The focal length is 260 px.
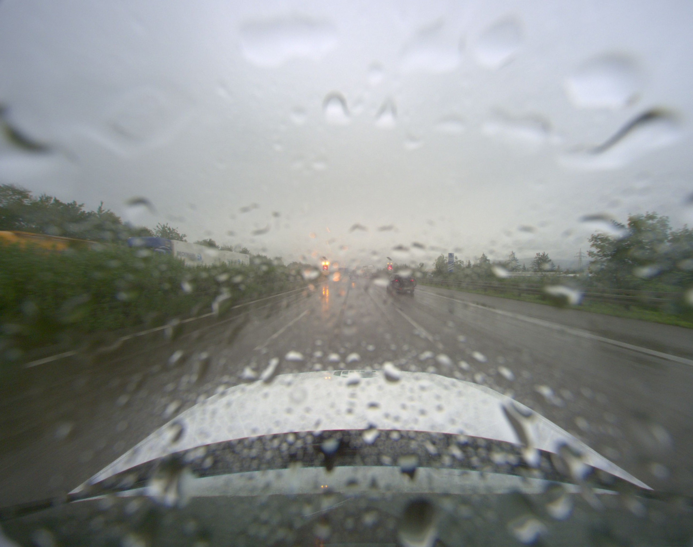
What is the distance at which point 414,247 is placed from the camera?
30.7 metres

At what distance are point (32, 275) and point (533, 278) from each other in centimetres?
2664

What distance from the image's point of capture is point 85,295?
6369 millimetres

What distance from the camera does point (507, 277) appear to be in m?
24.5

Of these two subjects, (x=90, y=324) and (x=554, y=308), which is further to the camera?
(x=554, y=308)

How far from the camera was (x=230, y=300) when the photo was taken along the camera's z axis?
44.3ft

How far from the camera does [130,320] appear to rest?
25.2 ft

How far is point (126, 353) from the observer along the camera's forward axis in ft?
24.8

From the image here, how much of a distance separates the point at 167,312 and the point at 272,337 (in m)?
5.42

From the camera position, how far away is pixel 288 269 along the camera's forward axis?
98.2 ft

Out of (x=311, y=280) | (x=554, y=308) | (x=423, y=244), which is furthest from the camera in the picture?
(x=311, y=280)

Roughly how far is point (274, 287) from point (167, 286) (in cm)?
1134

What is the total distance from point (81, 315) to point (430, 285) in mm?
28984

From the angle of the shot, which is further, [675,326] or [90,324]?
[675,326]

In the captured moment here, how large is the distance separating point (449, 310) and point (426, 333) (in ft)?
82.9

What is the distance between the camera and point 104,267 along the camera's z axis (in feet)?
23.7

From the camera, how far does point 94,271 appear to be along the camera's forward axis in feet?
22.7

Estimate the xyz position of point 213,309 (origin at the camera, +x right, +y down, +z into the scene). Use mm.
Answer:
(-6273, 1691, 11818)

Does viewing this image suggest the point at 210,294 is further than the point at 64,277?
Yes

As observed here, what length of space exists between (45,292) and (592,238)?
26366 mm

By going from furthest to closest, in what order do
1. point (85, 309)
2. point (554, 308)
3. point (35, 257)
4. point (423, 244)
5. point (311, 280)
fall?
point (311, 280) → point (423, 244) → point (554, 308) → point (85, 309) → point (35, 257)

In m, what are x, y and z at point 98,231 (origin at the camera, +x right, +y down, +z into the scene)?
(-27.87, -4.43, 28.58)

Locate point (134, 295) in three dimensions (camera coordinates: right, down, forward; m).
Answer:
(-6.59, 0.69, 7.88)
